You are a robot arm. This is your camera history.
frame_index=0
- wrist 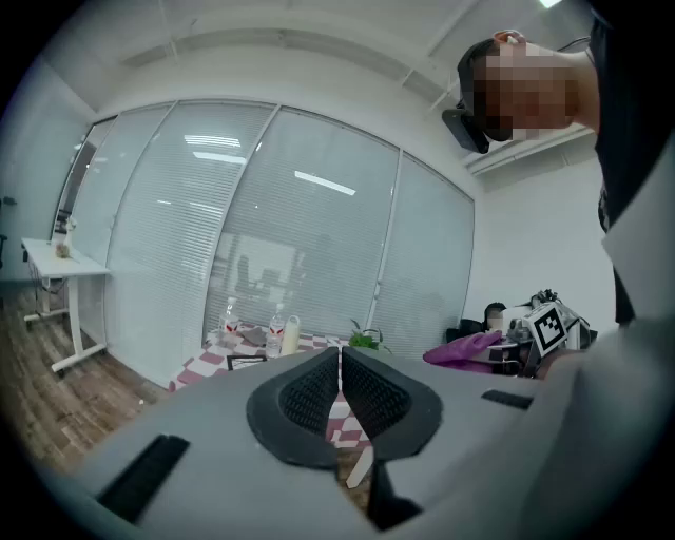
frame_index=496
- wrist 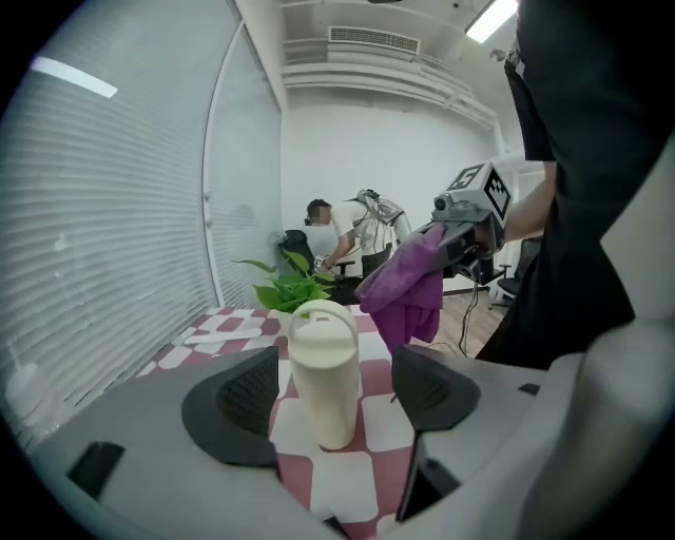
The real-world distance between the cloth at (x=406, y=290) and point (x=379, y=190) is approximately 175.0 cm.
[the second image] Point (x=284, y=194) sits 152.9 cm from the camera.
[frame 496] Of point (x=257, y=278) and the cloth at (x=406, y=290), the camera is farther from point (x=257, y=278).
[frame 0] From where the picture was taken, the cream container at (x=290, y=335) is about 56.4 cm away.
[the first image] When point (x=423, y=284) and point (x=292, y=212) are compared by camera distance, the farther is point (x=423, y=284).
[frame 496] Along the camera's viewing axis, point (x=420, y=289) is 16.6 cm out.
